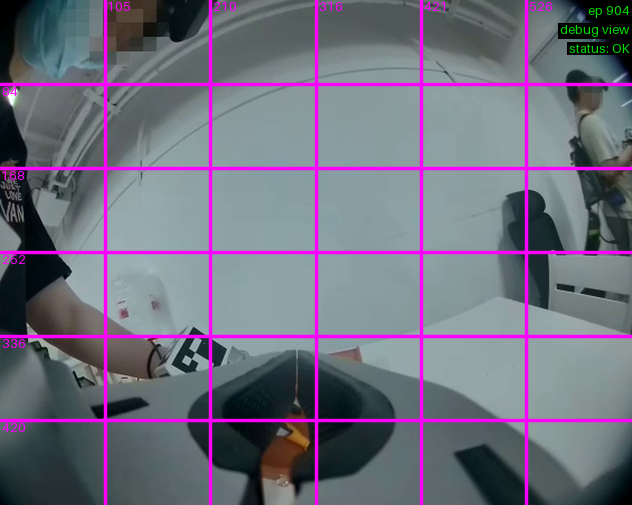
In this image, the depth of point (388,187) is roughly 0.74 m.
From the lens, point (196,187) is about 0.82 m away.
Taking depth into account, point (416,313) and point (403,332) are 0.11 m apart.
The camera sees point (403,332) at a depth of 0.70 m.
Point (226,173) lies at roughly 0.80 m from the camera.
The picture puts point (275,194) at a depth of 0.77 m.
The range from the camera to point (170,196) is 0.83 m.
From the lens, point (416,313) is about 0.70 m away.
